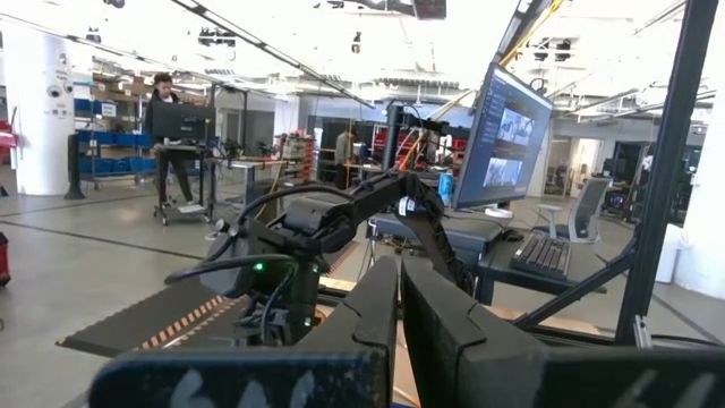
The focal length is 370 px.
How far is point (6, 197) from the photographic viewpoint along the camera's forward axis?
482.3 centimetres

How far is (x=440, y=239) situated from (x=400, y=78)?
17.934 feet

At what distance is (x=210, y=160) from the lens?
472.3 centimetres

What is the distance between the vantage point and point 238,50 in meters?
5.706

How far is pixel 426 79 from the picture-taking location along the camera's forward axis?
5.590 m

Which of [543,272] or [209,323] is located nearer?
[543,272]

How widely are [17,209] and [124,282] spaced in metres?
2.868

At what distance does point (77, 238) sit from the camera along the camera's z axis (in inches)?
145.00

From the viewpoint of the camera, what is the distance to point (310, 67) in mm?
5694

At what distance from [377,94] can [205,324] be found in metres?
4.485

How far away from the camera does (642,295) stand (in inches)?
28.72

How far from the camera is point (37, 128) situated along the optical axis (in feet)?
15.784

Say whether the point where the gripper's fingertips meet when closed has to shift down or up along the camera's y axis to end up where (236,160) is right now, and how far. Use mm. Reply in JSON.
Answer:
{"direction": "up", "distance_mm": 652}

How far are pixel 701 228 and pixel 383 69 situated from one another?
14.299ft

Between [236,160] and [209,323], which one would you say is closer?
[209,323]

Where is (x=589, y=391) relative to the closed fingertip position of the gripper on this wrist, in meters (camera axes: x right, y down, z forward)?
(0.012, -0.001, -0.074)

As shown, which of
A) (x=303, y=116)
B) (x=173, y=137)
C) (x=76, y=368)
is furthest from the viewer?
(x=303, y=116)

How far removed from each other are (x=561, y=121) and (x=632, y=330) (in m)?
5.351

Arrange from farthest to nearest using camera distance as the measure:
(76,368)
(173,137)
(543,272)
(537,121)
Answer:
1. (173,137)
2. (76,368)
3. (537,121)
4. (543,272)

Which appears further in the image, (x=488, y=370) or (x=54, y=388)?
(x=54, y=388)

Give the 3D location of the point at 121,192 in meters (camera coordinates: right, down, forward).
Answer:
(-3.863, -0.242, 5.753)

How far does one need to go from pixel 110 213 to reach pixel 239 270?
531.1 cm

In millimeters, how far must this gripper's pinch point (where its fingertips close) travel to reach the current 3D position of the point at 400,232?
1180

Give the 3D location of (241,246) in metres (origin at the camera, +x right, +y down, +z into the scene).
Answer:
(-0.121, 0.038, 0.358)

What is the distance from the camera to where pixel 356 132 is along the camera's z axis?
599.0 cm

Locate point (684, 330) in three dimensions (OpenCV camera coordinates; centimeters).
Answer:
(240.4, 92.6, 273.2)

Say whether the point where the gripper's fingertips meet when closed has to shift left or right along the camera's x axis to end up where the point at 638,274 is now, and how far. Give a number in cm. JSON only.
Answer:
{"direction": "right", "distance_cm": 53.5}
